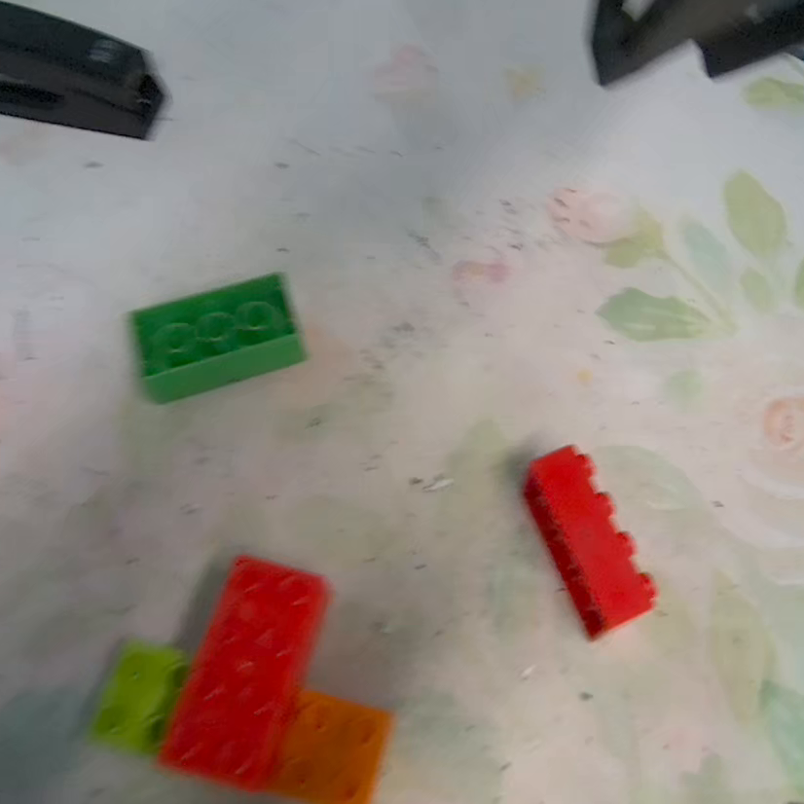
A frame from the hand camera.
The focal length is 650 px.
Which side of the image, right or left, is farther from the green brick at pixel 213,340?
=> right
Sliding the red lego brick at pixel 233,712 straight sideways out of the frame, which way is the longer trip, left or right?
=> right
